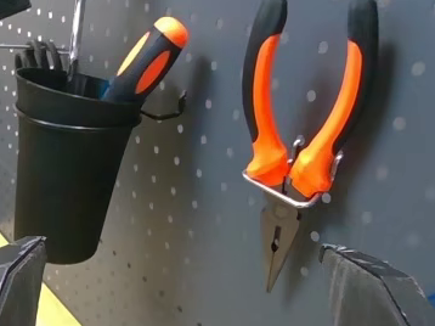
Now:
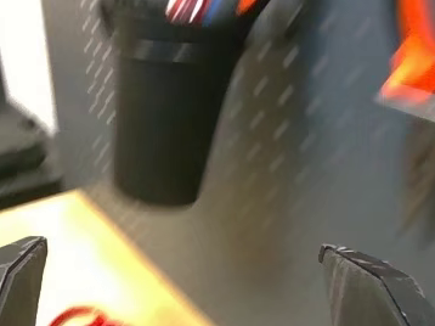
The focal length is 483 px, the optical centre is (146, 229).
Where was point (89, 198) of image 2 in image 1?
[4, 234]
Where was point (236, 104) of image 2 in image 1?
[137, 162]
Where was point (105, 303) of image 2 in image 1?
out of view
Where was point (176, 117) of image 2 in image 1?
[74, 179]
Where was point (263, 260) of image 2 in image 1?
[160, 306]
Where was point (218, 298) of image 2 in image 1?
out of view
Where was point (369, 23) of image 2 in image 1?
[242, 110]
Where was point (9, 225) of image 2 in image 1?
out of view
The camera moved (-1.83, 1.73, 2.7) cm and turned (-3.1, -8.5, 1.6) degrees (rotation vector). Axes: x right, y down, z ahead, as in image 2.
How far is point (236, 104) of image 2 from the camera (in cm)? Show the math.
Same point in image 1: (137, 162)
Lens distortion: small
With the camera's turn undone = (137, 162) rotated by (3.1, 8.5, -1.6) degrees = (207, 134)
Shift in y = 134 - 104 = 30 px
Pixels from centre = 134 - 229 = -95 px
Depth = (focal length × move down - pixels from centre × move ahead) / shift = (483 × 1.73 - (-95) × 2.7) / 30 = (835.59 - (-256.5)) / 30 = 1092.09 / 30 = 36.4 cm
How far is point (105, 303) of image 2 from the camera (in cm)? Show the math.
Same point in image 1: out of view, so can't triangulate
Depth ≈ 53.2 cm
